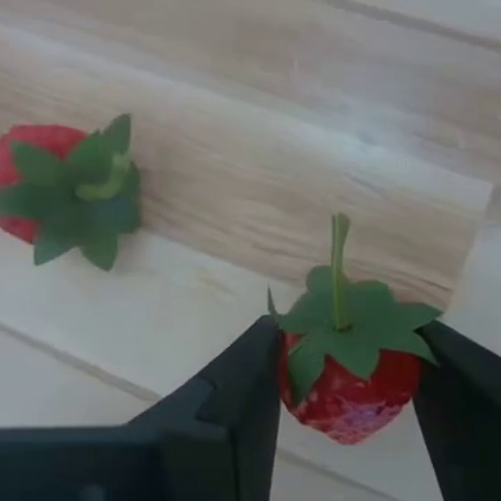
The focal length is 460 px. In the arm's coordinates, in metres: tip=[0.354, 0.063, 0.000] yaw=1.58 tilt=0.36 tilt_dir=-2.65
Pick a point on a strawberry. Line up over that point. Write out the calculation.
Strawberry: at (352, 348)
Going straight down, the gripper lands at: (345, 330)
Offset right in the picture ≈ 0.003 m
Offset up in the picture ≈ 0.000 m
Picture right, in the arm's axes = (cos(yaw), sin(yaw)) = (cos(1.58), sin(1.58)) = (-0.009, 1.000)
Picture up, in the arm's axes = (-sin(yaw), cos(yaw)) = (-1.000, -0.009)
Move = offset right × picture right + offset up × picture up = 0.003 × (-0.009, 1.000) + 0.000 × (-1.000, -0.009) = (0.000, 0.003) m
New position = tip + move = (0.354, 0.063) + (0.000, 0.003) = (0.354, 0.066) m
Length of the move = √(0.000² + 0.003²) = 0.003 m
Already lined up (within 0.02 m)? 0.003 < 0.02, so yes
